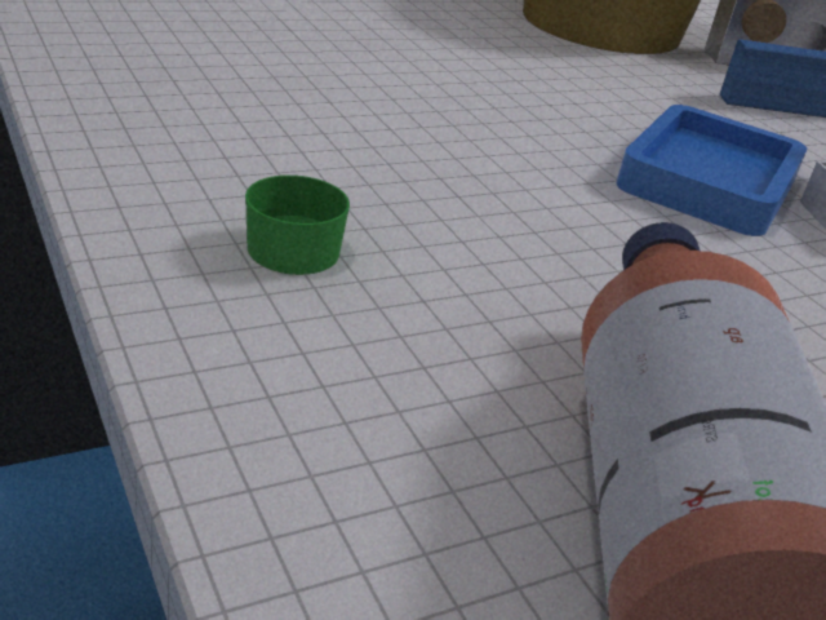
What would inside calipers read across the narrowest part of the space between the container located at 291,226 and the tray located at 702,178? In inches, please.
6.8 inches
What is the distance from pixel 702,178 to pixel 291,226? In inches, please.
8.9 inches
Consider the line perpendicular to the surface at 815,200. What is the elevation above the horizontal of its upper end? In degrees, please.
0 deg
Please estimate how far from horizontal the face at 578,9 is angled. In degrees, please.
81 deg
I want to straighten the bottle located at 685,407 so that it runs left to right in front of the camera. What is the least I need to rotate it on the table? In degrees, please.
85 deg
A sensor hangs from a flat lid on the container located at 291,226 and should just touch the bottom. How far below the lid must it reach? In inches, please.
0.7 inches
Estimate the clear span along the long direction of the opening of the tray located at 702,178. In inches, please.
3.5 inches
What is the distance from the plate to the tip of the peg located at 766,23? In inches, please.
0.4 inches
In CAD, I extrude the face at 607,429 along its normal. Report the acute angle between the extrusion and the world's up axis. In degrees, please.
78 deg
